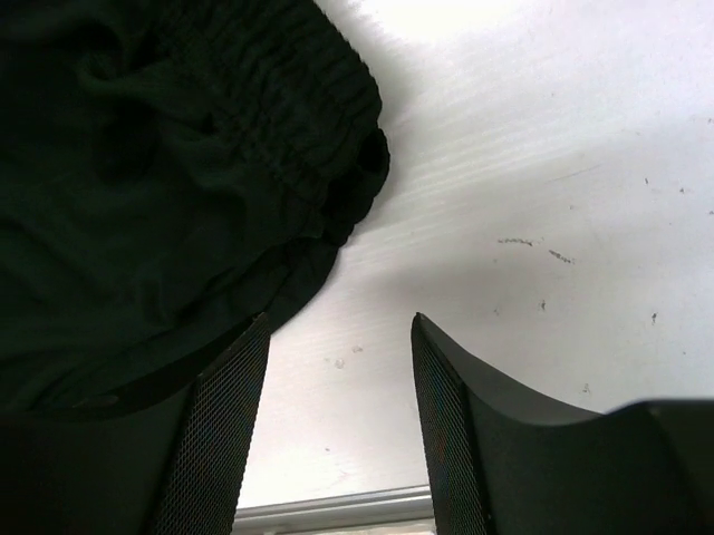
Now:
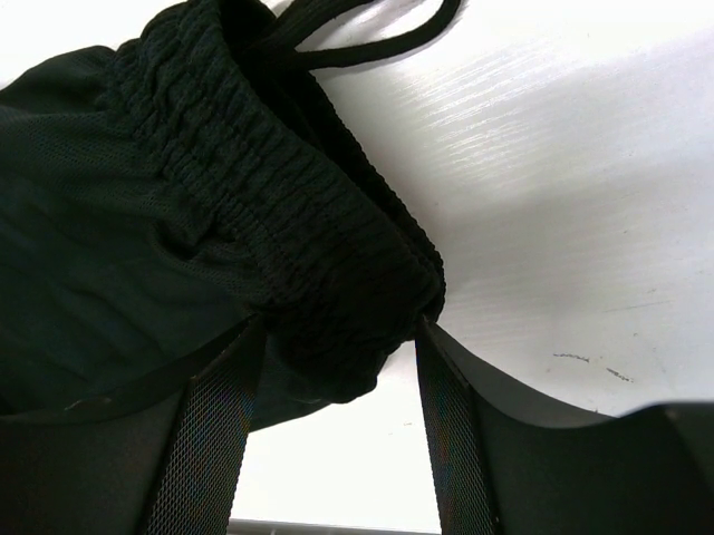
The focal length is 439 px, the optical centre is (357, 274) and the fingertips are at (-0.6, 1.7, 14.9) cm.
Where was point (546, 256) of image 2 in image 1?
[483, 129]
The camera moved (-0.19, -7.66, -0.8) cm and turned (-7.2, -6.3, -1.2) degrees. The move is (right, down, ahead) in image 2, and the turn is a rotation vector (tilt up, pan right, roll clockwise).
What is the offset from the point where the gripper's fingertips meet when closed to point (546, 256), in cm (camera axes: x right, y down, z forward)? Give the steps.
Same point in image 1: (483, 129)
Lens distortion: small
With the camera's turn undone = (483, 129) rotated by (7.2, 6.3, 1.2) degrees = (550, 61)
Disparity in y = 61 - 256 = -195 px
Pixels from centre = 61 - 274 = -213 px
Depth = (focal length × move down - pixels from centre × move ahead) / disparity = (439 × (-7.66) - (-213) × (-0.8)) / (-195) = (-3362.74 - 170.4) / (-195) = -3533.14 / (-195) = 18.1 cm
Right of the camera = (x - centre x) × depth / focal length = (546 - 357) × 18.1 / 439 = 7.8 cm
Down from the camera = (y - centre y) × depth / focal length = (256 - 274) × 18.1 / 439 = -0.7 cm
Offset = (right, down, depth) - fingertips = (7.8, -0.7, 18.1) - (-0.6, 1.7, 14.9) = (8.4, -2.4, 3.2) cm
If I closed now, would that point be between the fingertips? no
